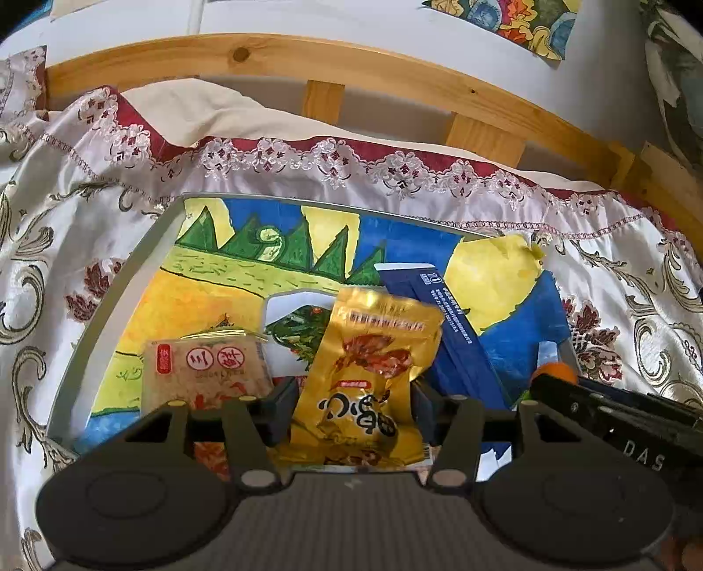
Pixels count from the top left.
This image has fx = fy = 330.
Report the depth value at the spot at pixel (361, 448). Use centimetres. Around 13.0 centimetres
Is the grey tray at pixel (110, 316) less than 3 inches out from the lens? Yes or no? No
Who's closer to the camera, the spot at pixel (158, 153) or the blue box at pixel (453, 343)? The blue box at pixel (453, 343)
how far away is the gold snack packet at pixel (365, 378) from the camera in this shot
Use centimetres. Around 14.7 centimetres
